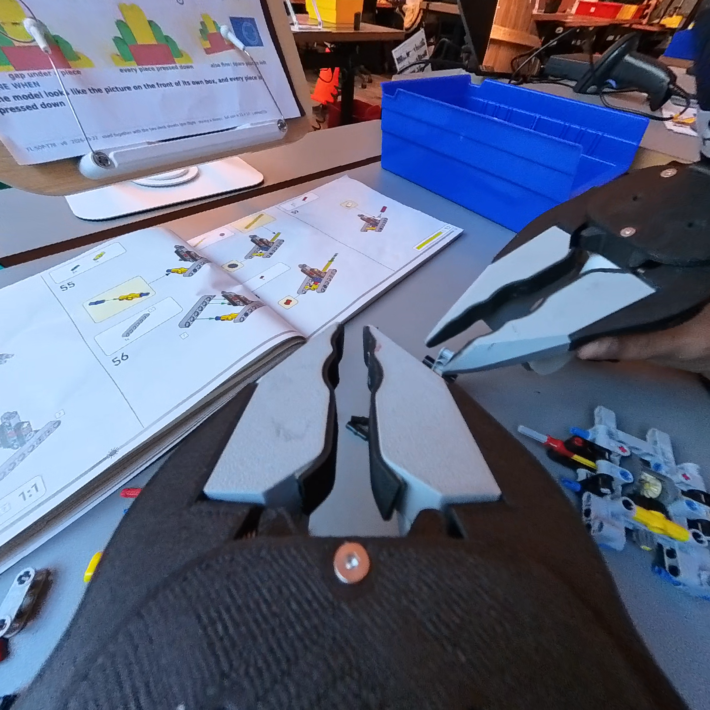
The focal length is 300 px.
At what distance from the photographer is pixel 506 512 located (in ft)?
0.200

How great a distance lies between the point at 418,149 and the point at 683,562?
18.86 inches

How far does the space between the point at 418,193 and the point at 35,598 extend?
51.1cm

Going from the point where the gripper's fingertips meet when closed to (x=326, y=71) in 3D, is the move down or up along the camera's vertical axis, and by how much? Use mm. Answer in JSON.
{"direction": "up", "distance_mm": 2436}

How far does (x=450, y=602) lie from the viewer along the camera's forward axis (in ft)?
0.149

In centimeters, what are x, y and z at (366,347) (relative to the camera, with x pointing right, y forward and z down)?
(0.5, 13.0, -0.3)

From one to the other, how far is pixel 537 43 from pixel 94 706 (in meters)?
1.906

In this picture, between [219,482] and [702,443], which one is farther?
[702,443]

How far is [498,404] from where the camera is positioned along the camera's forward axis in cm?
21.5

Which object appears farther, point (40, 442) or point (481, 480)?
point (40, 442)

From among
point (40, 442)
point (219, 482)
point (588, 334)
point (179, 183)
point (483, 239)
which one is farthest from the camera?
point (179, 183)

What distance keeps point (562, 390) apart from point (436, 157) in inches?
13.58

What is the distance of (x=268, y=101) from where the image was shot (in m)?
0.340

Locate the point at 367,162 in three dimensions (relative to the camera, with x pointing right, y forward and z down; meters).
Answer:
(0.021, 0.495, -0.320)

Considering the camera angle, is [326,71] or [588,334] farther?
[326,71]

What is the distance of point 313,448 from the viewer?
0.243 feet

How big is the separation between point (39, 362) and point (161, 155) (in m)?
0.207

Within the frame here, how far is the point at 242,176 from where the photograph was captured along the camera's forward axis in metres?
0.417

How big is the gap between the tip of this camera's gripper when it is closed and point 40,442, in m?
0.186

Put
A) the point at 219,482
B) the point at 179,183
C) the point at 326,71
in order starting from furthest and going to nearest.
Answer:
1. the point at 326,71
2. the point at 179,183
3. the point at 219,482

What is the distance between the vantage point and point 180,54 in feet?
0.930

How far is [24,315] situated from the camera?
215 millimetres

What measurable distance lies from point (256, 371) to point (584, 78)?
894 mm

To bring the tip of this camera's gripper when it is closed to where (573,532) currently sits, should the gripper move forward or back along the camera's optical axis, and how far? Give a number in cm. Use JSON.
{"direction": "back", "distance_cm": 9.5}

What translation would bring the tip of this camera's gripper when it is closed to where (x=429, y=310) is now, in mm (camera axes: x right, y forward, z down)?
(68, 122, -26)

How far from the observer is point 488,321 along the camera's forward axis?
20.1 cm

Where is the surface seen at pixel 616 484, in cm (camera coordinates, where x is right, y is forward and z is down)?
(14.5, 16.5, 7.2)
